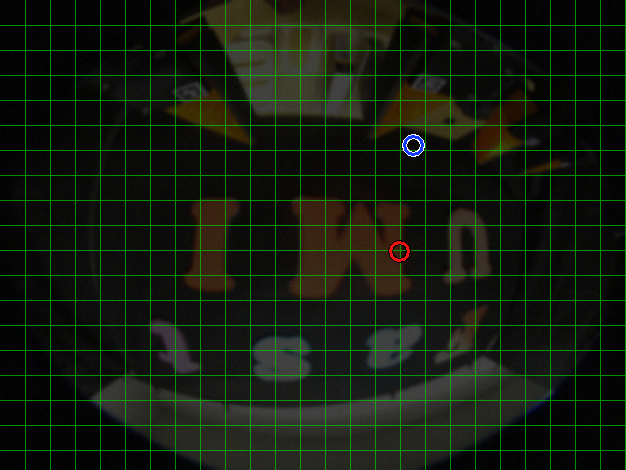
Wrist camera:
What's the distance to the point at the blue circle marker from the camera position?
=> 648 millimetres.
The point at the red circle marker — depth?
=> 581 millimetres from the camera.
